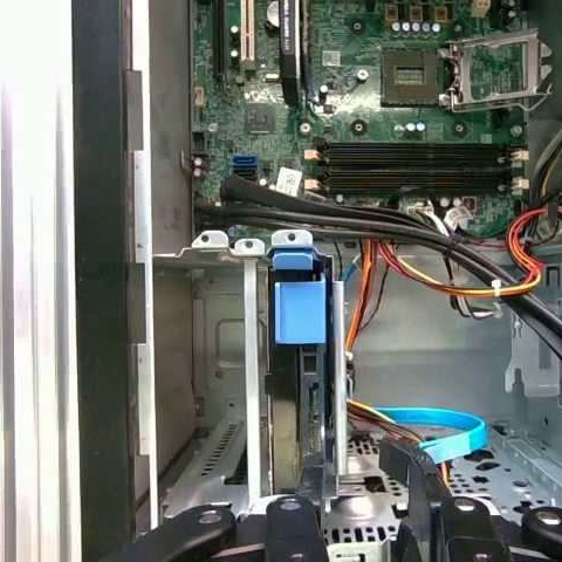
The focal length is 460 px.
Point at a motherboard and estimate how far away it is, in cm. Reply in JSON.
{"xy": [322, 96], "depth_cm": 33.5}
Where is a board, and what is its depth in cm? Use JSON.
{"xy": [241, 114], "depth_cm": 33.4}
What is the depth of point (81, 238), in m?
0.176
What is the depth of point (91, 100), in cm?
17.6
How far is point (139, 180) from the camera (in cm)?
18.2
